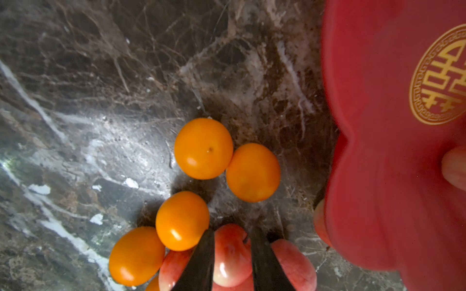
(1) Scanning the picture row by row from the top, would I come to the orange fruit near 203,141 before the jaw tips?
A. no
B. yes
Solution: B. yes
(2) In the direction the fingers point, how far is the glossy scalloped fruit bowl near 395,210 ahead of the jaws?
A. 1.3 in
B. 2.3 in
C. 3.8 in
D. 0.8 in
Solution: D. 0.8 in
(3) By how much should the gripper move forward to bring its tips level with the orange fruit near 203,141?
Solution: 0.4 in.
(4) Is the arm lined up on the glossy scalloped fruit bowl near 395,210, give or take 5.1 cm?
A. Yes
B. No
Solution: B. No
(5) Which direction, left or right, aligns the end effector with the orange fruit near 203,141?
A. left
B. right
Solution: A. left
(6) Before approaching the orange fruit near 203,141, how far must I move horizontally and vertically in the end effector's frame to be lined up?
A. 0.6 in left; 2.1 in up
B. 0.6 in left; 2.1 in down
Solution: A. 0.6 in left; 2.1 in up
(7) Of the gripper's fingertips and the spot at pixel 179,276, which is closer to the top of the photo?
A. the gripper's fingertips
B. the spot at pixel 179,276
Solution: A. the gripper's fingertips
